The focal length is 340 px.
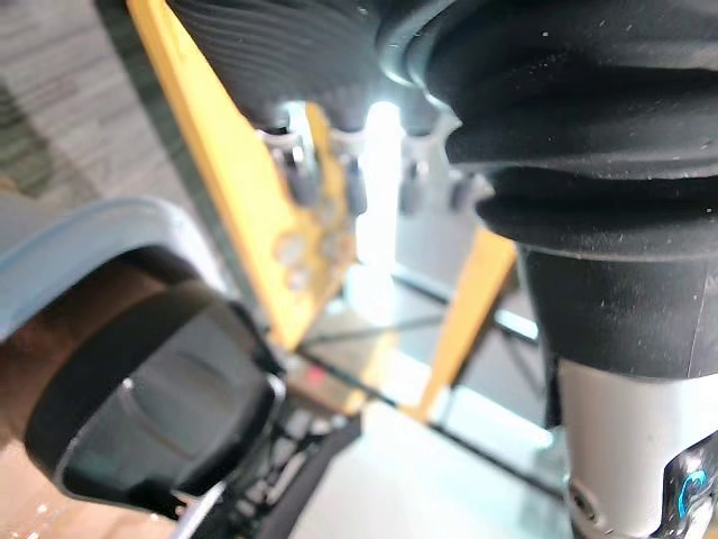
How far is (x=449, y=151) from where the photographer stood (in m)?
0.07

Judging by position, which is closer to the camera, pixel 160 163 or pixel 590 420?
pixel 590 420

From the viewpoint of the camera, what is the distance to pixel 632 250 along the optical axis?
0.06 m

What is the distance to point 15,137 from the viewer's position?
474mm

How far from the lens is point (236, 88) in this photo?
0.09 metres

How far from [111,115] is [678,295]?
770 millimetres

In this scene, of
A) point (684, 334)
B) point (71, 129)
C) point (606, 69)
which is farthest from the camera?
point (71, 129)

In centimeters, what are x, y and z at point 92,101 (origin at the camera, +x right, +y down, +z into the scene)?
(-44.9, -29.0, 54.2)

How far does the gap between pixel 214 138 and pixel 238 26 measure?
0.55 metres

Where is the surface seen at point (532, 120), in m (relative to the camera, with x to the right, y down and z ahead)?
(0.026, -0.025, 0.054)

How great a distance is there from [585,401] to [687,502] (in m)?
0.04

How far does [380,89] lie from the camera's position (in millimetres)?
85

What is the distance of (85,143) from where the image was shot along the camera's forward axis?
0.56 m

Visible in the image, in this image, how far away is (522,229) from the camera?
0.224ft

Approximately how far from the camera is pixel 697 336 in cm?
6.9

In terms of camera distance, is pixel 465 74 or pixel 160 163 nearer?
pixel 465 74

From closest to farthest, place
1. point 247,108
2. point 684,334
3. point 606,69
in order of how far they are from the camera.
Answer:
point 606,69 → point 684,334 → point 247,108

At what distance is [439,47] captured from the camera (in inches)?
2.43

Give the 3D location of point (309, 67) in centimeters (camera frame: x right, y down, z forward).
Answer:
(-1.4, -4.9, 7.9)

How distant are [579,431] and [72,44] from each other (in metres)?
0.74

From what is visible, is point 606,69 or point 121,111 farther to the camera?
point 121,111

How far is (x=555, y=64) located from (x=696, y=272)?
4.8cm

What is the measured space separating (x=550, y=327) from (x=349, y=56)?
0.268 feet
